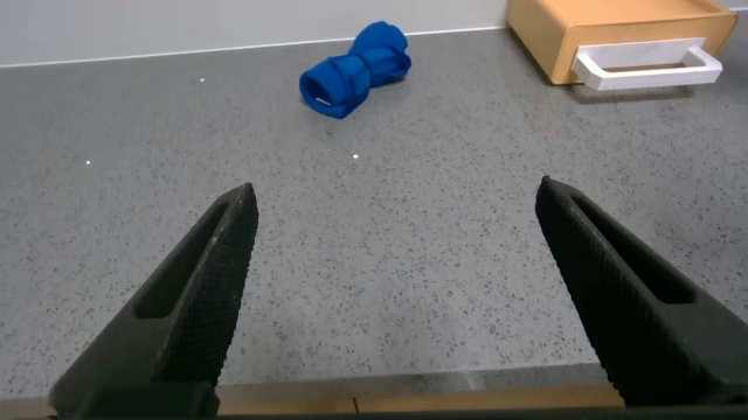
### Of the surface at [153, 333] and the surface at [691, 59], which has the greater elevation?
The surface at [153, 333] is higher.

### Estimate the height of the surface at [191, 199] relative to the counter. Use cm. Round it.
It's 0cm up.

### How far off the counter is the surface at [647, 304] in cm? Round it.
It's 19cm up.

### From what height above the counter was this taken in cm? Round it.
The camera is at 26cm.

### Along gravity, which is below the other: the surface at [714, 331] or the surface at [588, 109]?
The surface at [588, 109] is lower.

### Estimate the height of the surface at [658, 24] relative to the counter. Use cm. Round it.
Its height is 7cm.

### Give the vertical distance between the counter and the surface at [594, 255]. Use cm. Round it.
It's 19cm up.

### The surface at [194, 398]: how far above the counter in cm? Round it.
It's 20cm up.

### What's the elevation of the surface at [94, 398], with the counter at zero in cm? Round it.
It's 20cm up.

